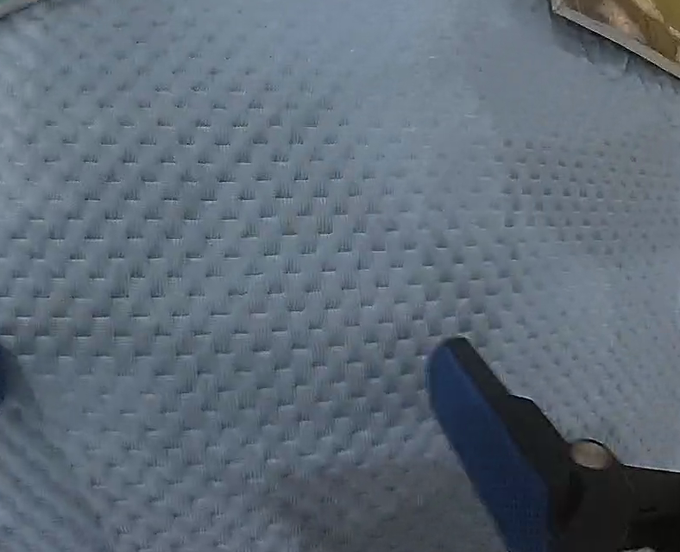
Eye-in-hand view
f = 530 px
Q1. What distance is the bare blue quilted mat at <217, 219> from the camera at? Tell me briefly. If something is missing from the image, reply "N/A".
A1. Around 12.2cm.

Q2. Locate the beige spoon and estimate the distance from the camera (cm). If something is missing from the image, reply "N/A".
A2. N/A

Q3. i need the depth for the surface at <193, 93>
Tell me briefly.
A3. Estimated at 12.1cm.

